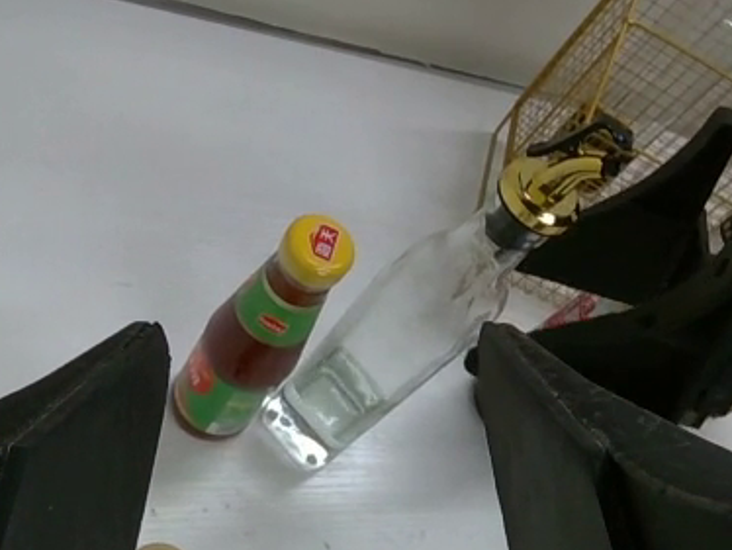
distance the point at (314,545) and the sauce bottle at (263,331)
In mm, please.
165 mm or so.
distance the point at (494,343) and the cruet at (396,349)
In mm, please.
251 mm or so.
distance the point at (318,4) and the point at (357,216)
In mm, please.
222 mm or so.
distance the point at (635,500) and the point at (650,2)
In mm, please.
799 mm or so.
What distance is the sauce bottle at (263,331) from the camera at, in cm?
I'd say 37.0 cm.
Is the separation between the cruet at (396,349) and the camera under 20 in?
Yes
